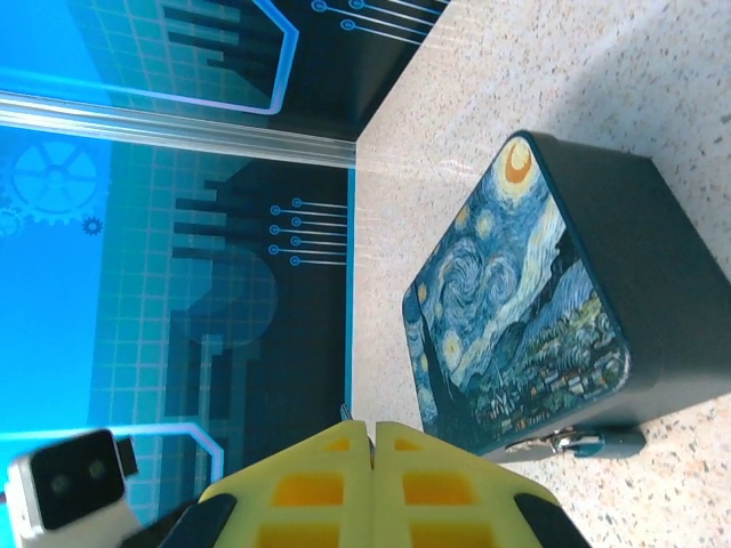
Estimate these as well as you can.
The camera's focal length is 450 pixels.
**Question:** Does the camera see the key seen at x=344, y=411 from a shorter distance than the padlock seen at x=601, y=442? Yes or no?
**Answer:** no

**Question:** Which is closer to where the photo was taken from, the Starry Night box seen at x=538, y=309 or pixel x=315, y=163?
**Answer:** the Starry Night box seen at x=538, y=309

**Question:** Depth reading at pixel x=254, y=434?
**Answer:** 758 mm

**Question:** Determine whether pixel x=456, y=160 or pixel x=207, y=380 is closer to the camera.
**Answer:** pixel x=456, y=160

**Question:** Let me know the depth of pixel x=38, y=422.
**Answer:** 668 mm

